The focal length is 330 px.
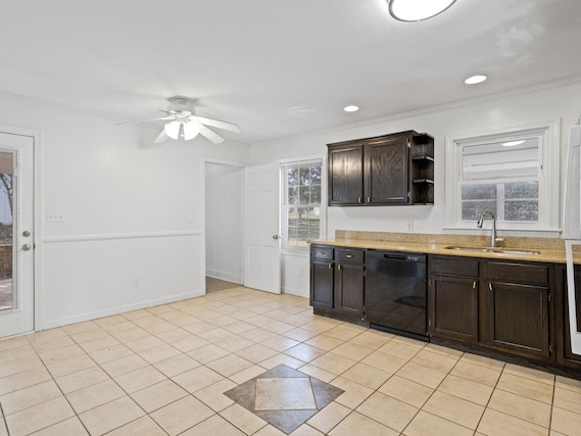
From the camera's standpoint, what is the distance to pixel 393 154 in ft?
12.4

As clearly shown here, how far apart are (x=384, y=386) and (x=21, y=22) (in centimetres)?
354

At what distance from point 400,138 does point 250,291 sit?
3.27 metres

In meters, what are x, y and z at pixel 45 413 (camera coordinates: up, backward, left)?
(-1.27, -2.15, 1.59)

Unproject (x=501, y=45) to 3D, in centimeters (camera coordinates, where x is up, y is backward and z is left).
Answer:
(126, -246, -154)

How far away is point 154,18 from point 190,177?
296 cm

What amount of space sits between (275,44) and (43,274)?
3.41m

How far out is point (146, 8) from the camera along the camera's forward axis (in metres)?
2.02

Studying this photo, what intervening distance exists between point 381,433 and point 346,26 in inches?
101

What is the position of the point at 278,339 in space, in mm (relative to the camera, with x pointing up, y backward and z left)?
(-1231, -3389, 126)

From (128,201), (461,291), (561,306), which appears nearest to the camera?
(561,306)

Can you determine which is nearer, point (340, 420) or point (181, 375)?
point (340, 420)

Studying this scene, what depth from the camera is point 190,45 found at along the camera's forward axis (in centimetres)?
245

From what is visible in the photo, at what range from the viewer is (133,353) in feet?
9.96

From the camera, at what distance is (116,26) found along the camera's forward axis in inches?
86.3

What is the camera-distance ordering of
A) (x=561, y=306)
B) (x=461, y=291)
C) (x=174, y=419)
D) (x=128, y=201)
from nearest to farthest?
(x=174, y=419) → (x=561, y=306) → (x=461, y=291) → (x=128, y=201)

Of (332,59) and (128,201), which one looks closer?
(332,59)

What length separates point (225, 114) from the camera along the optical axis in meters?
4.14

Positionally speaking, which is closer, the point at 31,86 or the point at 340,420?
the point at 340,420

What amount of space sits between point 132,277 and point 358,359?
305 centimetres

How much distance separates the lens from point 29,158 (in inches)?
139

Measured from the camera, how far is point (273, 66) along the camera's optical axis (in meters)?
2.82

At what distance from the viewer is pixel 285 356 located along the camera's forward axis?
2988 mm
